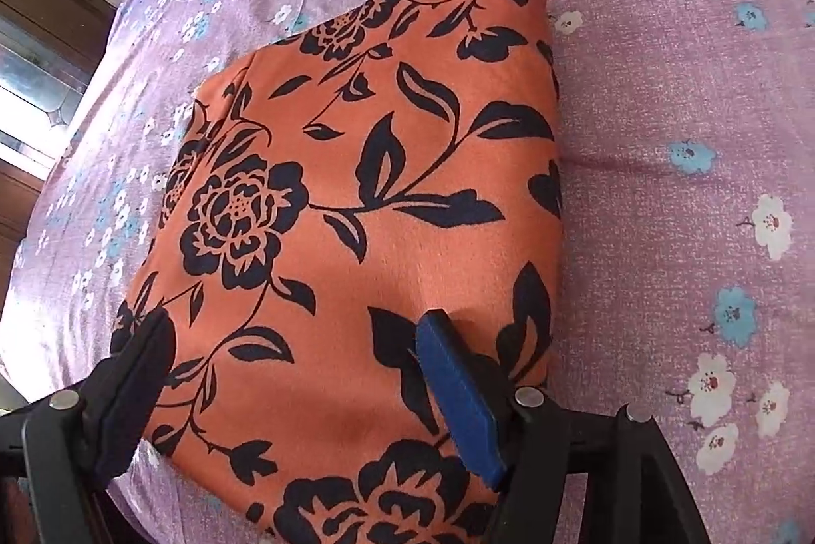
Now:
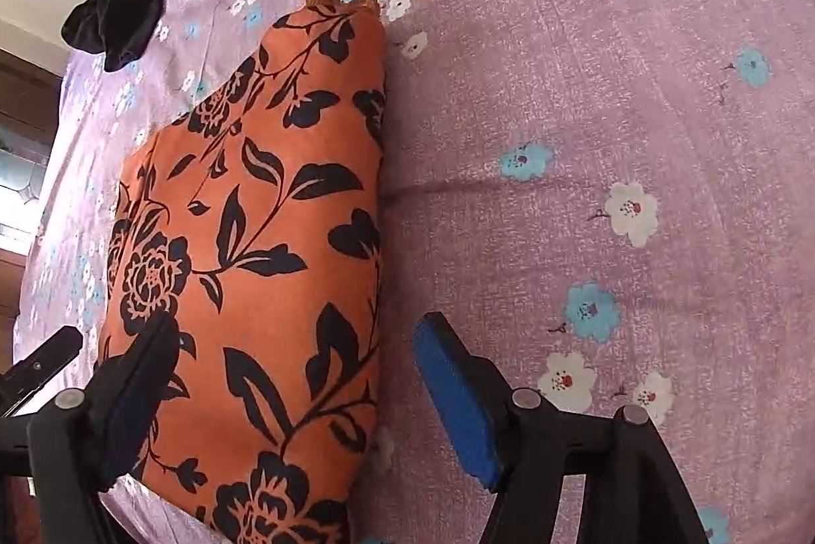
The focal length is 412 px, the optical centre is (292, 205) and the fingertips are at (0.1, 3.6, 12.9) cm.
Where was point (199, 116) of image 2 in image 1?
[315, 38]
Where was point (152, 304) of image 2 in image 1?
[234, 240]
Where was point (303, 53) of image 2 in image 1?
out of view
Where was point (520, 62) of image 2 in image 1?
[678, 63]
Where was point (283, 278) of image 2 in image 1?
[469, 230]
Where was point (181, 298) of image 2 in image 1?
[289, 237]
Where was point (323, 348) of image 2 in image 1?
[519, 316]
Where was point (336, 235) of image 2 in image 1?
[535, 185]
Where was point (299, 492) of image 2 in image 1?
[454, 492]
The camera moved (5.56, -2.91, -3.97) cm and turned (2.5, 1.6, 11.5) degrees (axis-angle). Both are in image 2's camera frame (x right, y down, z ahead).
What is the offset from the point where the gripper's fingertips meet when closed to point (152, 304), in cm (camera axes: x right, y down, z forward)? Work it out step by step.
Match in image 1: (234, 240)
Lens distortion: too large to triangulate
Depth by eye ≈ 23.0 cm
Right of the camera ≈ -8.3 cm
Down from the camera ≈ 5.9 cm
Offset = (right, down, depth) - fingertips = (-8.3, 5.9, 23.0) - (0.1, 3.6, 12.9) = (-8.4, 2.3, 10.1) cm
Between the fingers? no
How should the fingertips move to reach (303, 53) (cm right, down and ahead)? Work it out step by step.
Match in image 1: out of view, so can't triangulate
Depth by eye ≈ 20.5 cm
Right of the camera ≈ 0.6 cm
Down from the camera ≈ -8.0 cm
Offset = (right, down, depth) - fingertips = (0.6, -8.0, 20.5) - (0.1, 3.6, 12.9) = (0.5, -11.6, 7.6) cm
Between the fingers? no
